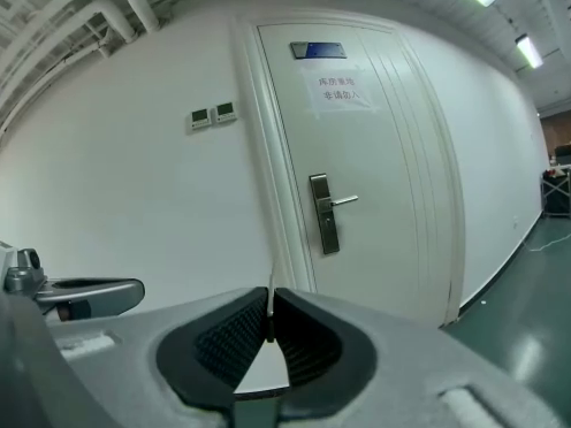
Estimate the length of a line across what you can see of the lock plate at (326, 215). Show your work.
Actual span: about 32.9 cm
Edge pixels: (318, 173), (334, 253)
Span in the image = sqrt((334 - 318)^2 + (253 - 173)^2) = 82 px
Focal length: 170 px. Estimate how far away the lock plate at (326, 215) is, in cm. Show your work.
Distance = focal length * actual span / span in the image = 170 * 32.9 / 82 = 68.2 cm
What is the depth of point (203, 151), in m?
0.647
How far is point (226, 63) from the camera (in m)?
0.654
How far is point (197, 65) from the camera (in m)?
0.647
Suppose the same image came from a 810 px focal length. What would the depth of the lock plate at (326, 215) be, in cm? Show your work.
Distance = focal length * actual span / span in the image = 810 * 32.9 / 82 = 325.0 cm
